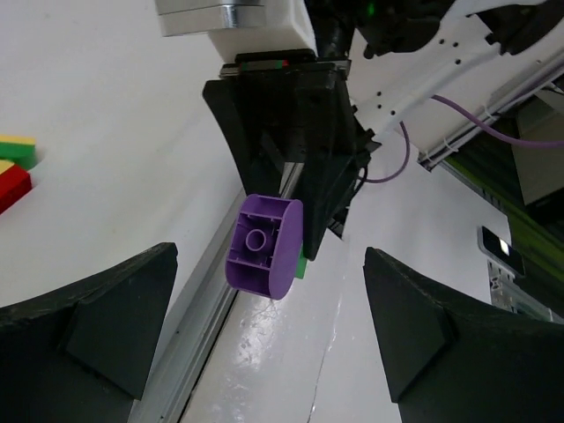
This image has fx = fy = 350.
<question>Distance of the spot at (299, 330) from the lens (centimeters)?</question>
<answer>48.1 cm.</answer>
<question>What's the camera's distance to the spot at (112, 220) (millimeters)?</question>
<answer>433 mm.</answer>
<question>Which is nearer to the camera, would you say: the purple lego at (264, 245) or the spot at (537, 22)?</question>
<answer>The purple lego at (264, 245).</answer>
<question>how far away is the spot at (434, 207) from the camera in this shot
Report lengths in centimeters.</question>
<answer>80.5 cm.</answer>
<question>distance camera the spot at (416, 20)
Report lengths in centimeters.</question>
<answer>25.7 cm.</answer>
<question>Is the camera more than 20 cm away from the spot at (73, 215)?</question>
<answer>Yep.</answer>
